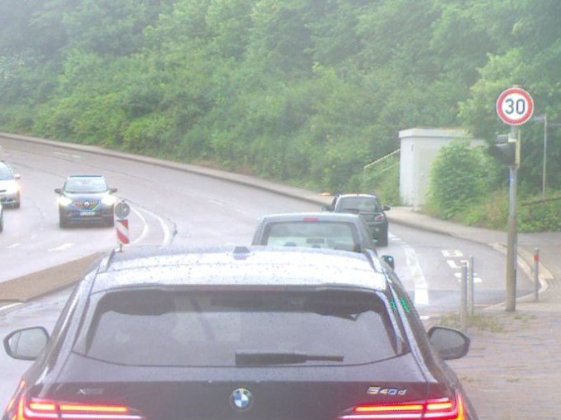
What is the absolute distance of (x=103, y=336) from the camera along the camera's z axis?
979 cm

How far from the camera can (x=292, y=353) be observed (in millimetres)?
9756

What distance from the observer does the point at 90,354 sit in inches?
385

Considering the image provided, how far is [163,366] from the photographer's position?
9802 millimetres

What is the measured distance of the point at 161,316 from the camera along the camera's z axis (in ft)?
32.3

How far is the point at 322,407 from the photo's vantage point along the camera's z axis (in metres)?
9.71

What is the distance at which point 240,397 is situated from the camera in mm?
9735
